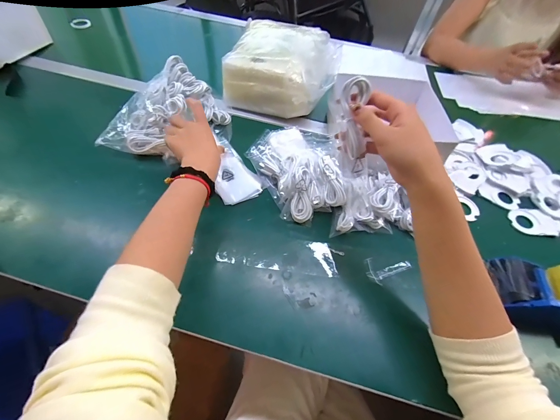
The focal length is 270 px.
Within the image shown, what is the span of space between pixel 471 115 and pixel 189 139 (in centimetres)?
71.7

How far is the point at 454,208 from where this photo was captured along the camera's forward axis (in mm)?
279

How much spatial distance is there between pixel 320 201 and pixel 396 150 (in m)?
0.182

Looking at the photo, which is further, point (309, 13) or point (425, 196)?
point (309, 13)

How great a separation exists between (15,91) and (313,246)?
0.738 meters

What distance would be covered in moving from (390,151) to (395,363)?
0.275 metres

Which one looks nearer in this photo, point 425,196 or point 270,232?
point 425,196

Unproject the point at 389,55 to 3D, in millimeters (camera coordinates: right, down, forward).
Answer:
(335, -473, 811)

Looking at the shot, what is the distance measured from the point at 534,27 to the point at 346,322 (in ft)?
3.714

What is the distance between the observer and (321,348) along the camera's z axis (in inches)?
13.74

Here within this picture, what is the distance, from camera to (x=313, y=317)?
36.9 centimetres

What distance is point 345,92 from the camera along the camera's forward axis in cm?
32.1

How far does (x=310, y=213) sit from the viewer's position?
17.59 inches

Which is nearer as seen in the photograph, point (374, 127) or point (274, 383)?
point (374, 127)

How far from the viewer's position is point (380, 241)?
0.437 meters

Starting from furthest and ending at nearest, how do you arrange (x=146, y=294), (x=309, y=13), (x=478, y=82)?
(x=309, y=13) > (x=478, y=82) > (x=146, y=294)

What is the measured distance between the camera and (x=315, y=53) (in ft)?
1.781

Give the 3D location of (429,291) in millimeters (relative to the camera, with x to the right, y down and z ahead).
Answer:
(176, 96, 313)

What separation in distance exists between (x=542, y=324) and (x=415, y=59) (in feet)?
2.473

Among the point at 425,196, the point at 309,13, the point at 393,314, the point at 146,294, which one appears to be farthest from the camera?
the point at 309,13

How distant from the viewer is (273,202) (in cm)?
47.0

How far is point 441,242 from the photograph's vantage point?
0.291 m

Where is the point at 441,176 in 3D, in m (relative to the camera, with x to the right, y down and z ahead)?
(0.168, -0.034, 0.275)
